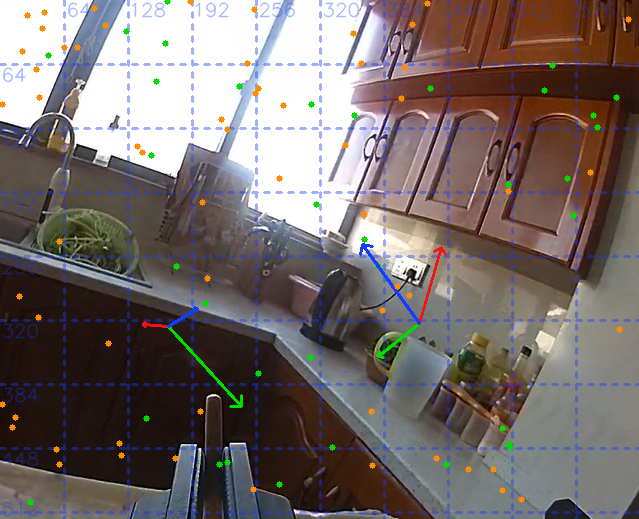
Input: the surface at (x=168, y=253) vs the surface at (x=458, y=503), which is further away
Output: The surface at (x=168, y=253).
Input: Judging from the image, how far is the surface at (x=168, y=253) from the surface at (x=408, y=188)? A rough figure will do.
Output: 0.8 metres.
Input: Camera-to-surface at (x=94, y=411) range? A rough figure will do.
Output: 1.0 metres.
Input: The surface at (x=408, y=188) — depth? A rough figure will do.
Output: 1.4 metres.
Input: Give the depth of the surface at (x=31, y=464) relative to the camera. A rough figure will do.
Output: 1.0 metres.
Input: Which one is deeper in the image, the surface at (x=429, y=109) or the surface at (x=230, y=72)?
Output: The surface at (x=230, y=72).
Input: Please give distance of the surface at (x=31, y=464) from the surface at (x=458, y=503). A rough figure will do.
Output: 1.1 metres.
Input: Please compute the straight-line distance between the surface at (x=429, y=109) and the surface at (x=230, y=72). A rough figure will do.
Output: 0.8 metres.
